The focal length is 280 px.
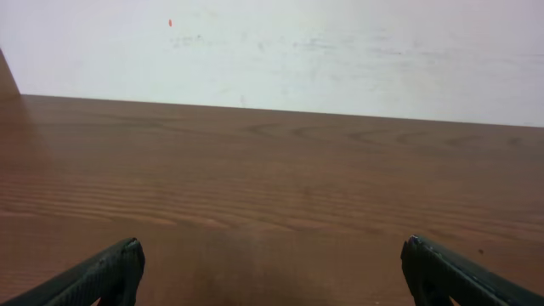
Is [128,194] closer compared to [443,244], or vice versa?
[443,244]

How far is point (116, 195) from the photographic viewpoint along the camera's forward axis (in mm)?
353

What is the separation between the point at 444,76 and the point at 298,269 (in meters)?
0.520

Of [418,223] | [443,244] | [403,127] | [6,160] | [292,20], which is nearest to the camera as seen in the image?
[443,244]

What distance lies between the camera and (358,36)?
1.747ft

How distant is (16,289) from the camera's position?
0.243m

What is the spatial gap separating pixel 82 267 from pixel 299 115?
1.812 feet

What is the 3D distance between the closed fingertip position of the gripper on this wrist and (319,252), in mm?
221

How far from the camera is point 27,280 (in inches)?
9.84

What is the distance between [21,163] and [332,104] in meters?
0.552

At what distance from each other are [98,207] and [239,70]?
36.7 centimetres

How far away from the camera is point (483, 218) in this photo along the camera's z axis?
35.8cm

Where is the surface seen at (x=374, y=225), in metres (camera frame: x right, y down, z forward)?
(0.123, 0.088, 0.336)

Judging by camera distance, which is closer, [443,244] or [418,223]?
[443,244]

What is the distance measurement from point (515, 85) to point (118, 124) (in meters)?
0.808

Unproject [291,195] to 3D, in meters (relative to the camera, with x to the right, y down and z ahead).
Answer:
(0.023, 0.056, 0.377)

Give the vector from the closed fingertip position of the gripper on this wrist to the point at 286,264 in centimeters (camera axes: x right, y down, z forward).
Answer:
(1.4, 8.0, 18.7)

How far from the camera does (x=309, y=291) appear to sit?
0.851 feet

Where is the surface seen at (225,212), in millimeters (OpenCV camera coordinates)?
(-60, 72, 340)

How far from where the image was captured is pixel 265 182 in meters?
0.397

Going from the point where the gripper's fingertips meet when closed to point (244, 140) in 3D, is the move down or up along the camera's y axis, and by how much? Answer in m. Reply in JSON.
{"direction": "up", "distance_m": 0.057}

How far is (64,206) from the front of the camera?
0.331m

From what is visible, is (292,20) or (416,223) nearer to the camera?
(416,223)

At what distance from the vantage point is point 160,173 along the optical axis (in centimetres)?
39.7

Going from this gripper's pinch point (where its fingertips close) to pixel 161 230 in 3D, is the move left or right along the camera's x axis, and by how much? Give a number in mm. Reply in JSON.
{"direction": "left", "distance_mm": 125}

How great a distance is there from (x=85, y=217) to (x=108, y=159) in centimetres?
12.6

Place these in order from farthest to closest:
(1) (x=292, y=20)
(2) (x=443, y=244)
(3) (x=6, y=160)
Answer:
(1) (x=292, y=20)
(3) (x=6, y=160)
(2) (x=443, y=244)
